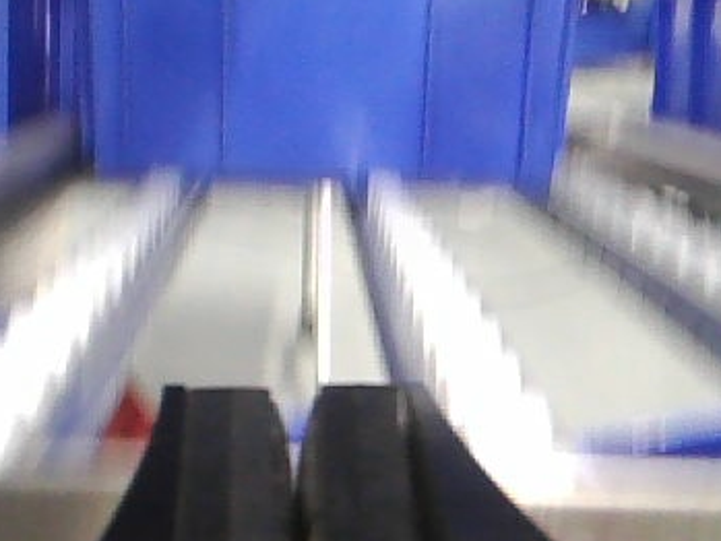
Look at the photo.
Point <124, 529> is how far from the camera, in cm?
It's 8.9 centimetres away.
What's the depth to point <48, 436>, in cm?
28.1 centimetres from the camera.
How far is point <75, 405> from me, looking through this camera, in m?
Roughly 0.316 metres.
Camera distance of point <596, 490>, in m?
It's about 0.211 metres away.
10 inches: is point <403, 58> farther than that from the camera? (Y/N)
Y
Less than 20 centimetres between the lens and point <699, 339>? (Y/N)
N
